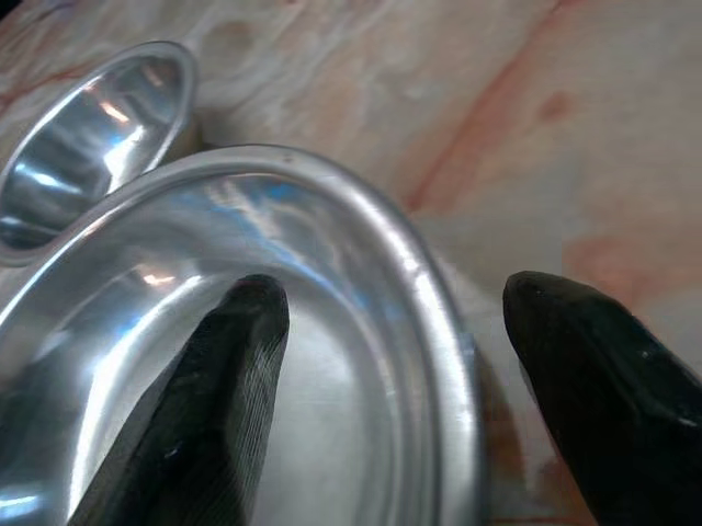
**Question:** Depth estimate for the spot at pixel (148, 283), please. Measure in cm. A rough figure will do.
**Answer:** 17

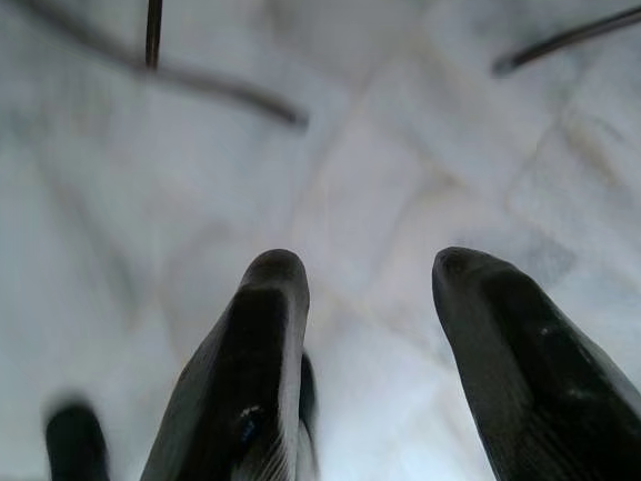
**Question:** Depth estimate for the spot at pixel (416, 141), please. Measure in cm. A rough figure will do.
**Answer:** 73

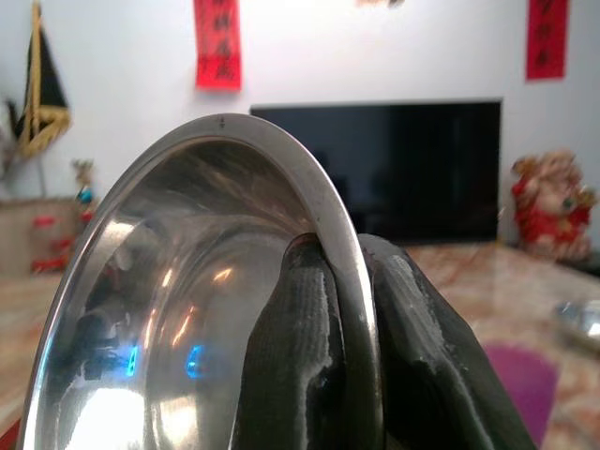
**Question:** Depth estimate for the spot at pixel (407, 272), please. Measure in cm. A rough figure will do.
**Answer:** 7

